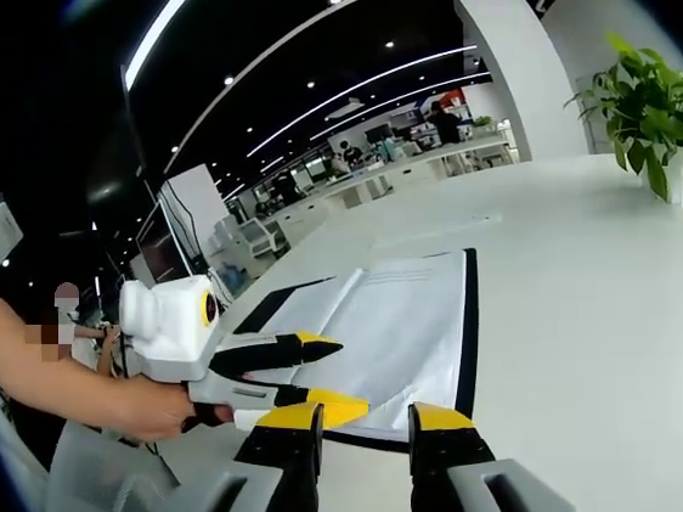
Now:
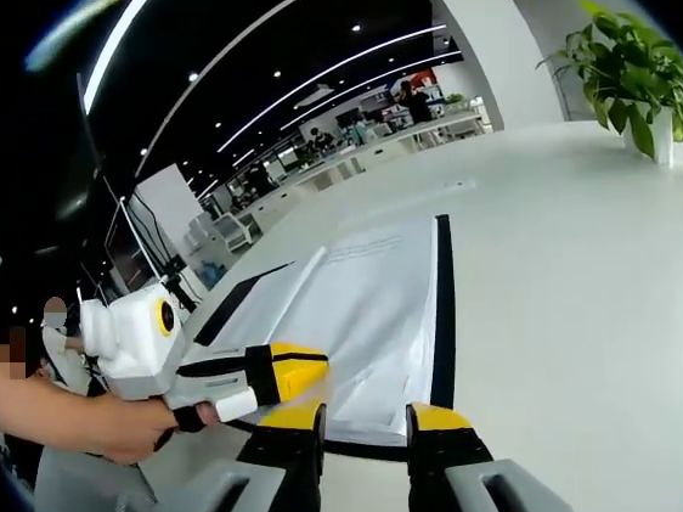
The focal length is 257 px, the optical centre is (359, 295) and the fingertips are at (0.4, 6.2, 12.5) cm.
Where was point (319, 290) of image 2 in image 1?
[356, 308]
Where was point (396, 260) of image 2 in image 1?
[428, 289]
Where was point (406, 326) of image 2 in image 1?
[436, 351]
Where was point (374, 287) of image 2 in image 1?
[408, 311]
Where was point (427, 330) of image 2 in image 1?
[453, 355]
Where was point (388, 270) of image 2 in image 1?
[420, 297]
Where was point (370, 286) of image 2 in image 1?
[404, 310]
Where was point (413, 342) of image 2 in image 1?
[444, 365]
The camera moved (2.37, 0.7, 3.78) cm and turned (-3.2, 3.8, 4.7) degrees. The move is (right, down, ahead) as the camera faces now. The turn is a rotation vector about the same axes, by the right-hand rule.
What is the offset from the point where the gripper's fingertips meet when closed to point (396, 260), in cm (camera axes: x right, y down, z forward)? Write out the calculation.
Match in image 1: (428, 289)
Lens distortion: too large to triangulate
Depth ~ 29.2 cm
Right of the camera = (x - centre x) * depth / focal length = (396 - 359) * 29.2 / 257 = 4.2 cm
Down from the camera = (y - centre y) * depth / focal length = (260 - 295) * 29.2 / 257 = -4.0 cm
Offset = (right, down, depth) - fingertips = (4.2, -4.0, 29.2) - (0.4, 6.2, 12.5) = (3.8, -10.2, 16.7) cm
Is that point where the fingertips would close? no
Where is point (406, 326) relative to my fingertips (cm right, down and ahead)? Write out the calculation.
Match in image 1: (436, 351)
Lens distortion: too large to triangulate
Depth ~ 19.8 cm
Right of the camera = (x - centre x) * depth / focal length = (406 - 359) * 19.8 / 257 = 3.6 cm
Down from the camera = (y - centre y) * depth / focal length = (326 - 295) * 19.8 / 257 = 2.4 cm
Offset = (right, down, depth) - fingertips = (3.6, 2.4, 19.8) - (0.4, 6.2, 12.5) = (3.2, -3.8, 7.3) cm
Is that point where the fingertips would close? no
